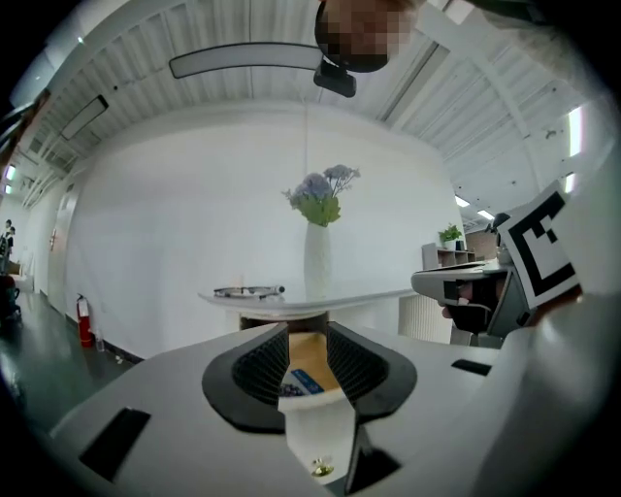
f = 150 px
How far is point [358, 265] from where the picture was taken?
1: 969 millimetres
2: 2116 millimetres
3: 1432 millimetres
1
How far is point [407, 218] from where the picture was taken?
1: 323 millimetres
2: 1088 millimetres
3: 593 millimetres
4: 176 millimetres
2
How far is point [289, 260] from where the picture was taken?
1: 1781 millimetres
2: 892 millimetres
2
